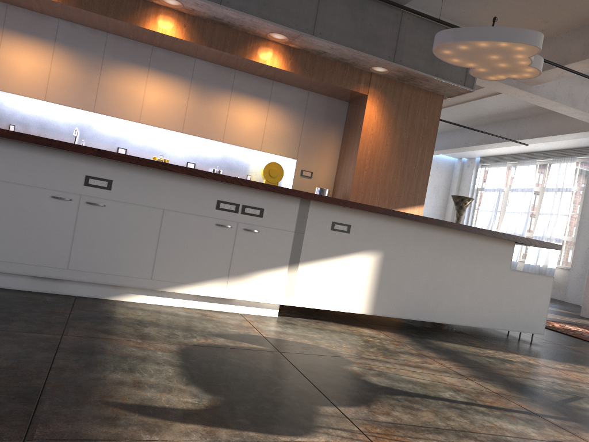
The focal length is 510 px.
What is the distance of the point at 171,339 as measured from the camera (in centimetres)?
269

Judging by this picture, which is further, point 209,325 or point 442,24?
point 442,24

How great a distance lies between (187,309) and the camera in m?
3.55

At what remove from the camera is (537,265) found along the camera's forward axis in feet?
45.1

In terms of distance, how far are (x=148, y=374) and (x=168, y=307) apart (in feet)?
4.79

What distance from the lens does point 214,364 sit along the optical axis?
239 cm

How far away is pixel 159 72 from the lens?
231 inches

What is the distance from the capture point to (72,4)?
16.4 feet

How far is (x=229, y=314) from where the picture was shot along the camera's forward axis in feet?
11.9

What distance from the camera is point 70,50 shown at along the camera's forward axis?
217 inches

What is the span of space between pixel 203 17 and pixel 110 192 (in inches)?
116

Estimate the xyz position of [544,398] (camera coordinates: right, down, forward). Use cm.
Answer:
(129, 94, 287)

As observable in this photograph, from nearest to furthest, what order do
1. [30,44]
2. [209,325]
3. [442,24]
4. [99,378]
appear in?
[99,378] → [209,325] → [30,44] → [442,24]

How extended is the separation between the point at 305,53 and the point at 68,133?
286 centimetres

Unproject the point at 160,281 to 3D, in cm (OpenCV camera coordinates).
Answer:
(-106, 34, 347)

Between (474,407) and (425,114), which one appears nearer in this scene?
(474,407)

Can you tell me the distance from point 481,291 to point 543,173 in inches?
452

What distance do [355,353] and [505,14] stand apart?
223 inches

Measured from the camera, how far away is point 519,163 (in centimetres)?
1520

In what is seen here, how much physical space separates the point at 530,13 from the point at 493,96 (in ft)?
12.3

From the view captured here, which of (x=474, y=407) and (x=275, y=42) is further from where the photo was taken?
(x=275, y=42)

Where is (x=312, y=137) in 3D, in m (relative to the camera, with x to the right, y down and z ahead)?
(-0.05, -1.22, 6.61)

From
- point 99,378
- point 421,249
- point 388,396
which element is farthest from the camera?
point 421,249
